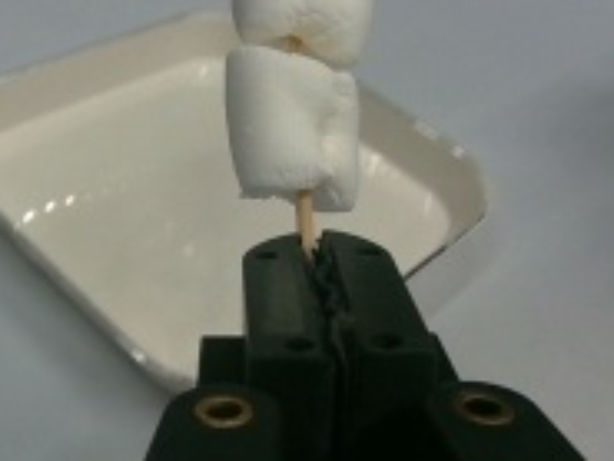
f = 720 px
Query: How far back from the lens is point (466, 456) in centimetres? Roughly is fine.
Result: 6 centimeters
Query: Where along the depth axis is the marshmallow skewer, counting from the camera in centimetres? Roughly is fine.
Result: 10 centimeters
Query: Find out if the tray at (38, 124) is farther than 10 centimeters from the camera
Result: yes
